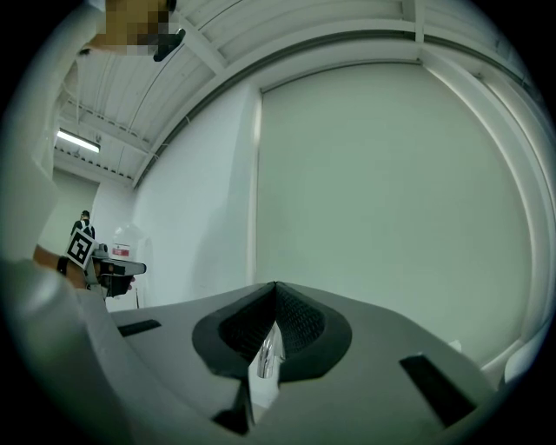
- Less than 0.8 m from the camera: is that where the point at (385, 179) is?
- Yes
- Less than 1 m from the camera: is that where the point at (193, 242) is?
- Yes
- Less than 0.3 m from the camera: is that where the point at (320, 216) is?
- No
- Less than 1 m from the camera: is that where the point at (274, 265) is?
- Yes
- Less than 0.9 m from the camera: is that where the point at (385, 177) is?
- Yes
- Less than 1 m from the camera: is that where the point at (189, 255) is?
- Yes
